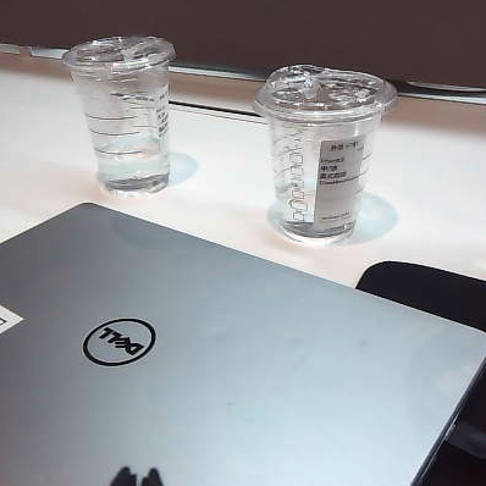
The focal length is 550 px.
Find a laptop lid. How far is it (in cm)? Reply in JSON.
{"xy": [199, 402], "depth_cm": 26.2}
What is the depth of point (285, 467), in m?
0.228
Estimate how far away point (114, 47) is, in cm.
47.2
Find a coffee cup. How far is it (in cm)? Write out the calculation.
Position in the image: (122, 112)
Edge pixels: (119, 37), (119, 191)
Size in pixels = 191 - 37 = 154 px
Real size ≈ 13.2 cm
Depth = focal length * real size / size in pixels = 550 * 13.2 / 154 = 47.1 cm
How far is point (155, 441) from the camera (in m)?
0.244
